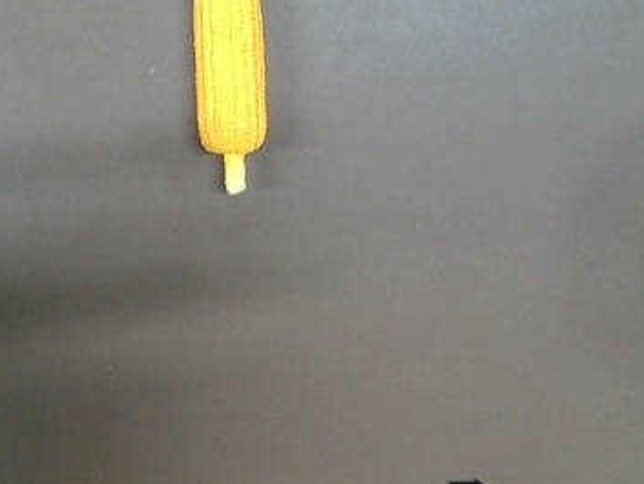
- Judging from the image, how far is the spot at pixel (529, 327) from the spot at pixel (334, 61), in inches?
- That's roughly 10.4 in.
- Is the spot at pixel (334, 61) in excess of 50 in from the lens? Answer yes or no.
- No.
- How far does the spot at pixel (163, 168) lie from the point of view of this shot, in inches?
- Its depth is about 20.9 in.
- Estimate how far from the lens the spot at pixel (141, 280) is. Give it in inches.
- 21.7 in from the camera.
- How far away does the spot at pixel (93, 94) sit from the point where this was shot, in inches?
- I'd estimate 20.3 in.
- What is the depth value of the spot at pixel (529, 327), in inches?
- About 22.7 in from the camera.
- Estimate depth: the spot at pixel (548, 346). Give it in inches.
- That's 22.9 in.
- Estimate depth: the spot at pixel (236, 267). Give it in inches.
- The depth is 21.8 in.
